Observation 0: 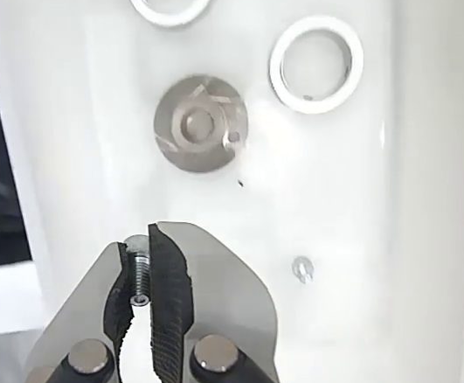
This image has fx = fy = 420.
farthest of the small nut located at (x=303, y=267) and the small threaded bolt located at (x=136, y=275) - The small nut
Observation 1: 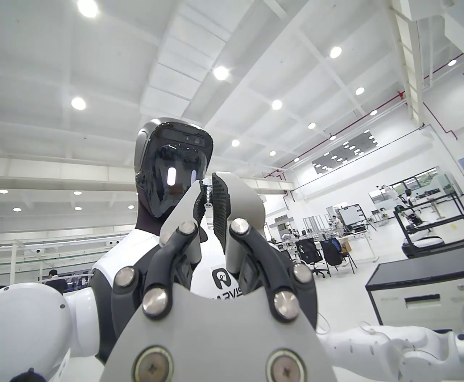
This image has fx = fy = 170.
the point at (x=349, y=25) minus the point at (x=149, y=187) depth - 2290 mm
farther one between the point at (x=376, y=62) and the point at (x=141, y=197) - The point at (x=376, y=62)
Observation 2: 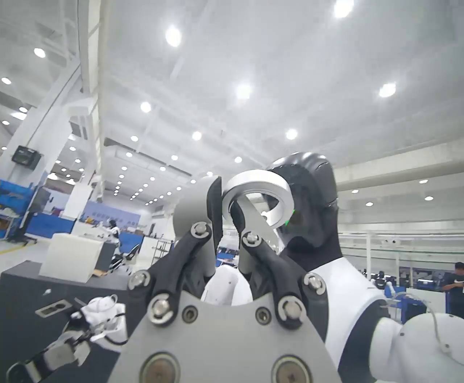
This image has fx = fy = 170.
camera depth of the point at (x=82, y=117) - 5136 mm
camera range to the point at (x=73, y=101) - 4427 mm
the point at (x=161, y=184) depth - 8151 mm
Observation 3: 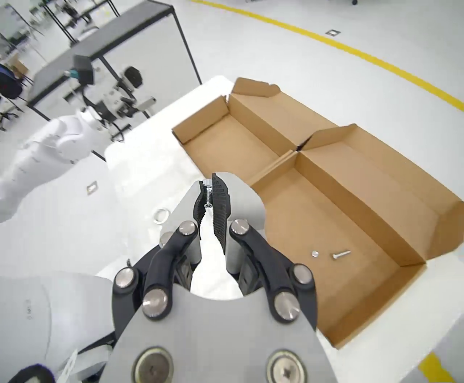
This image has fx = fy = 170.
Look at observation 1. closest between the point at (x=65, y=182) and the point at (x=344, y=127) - The point at (x=65, y=182)
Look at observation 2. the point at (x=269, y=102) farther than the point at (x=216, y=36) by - 1050 mm
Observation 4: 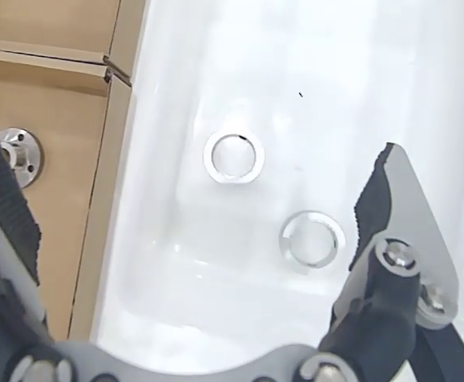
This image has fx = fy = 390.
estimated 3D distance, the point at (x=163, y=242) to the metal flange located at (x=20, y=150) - 150 mm
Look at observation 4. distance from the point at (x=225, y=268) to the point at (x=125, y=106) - 159 mm
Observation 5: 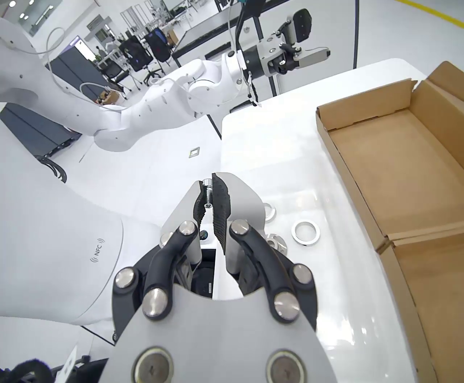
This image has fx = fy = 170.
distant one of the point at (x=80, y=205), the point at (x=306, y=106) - The point at (x=306, y=106)
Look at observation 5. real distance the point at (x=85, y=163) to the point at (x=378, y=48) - 4390 mm
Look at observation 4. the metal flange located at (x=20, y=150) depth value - 317 mm
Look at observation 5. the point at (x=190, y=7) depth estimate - 4001 mm
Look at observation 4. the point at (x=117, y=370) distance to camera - 65 mm
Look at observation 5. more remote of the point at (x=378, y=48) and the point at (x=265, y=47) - The point at (x=378, y=48)
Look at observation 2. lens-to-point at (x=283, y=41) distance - 3399 mm
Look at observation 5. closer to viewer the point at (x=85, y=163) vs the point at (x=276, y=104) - The point at (x=276, y=104)
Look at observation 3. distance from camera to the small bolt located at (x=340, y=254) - 346 mm
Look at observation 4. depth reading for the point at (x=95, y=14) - 320 mm
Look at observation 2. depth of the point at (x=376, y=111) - 4173 mm
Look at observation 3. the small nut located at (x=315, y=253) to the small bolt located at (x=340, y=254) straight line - 50 mm
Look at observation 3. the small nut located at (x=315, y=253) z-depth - 363 mm
